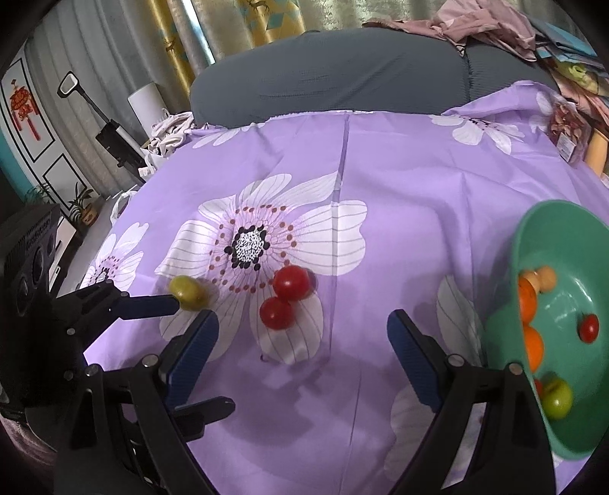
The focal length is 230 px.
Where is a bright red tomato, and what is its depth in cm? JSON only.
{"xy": [276, 312], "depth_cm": 18.0}
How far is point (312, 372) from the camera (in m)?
0.161
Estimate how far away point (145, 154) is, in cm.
62.6
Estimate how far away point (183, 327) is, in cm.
20.8
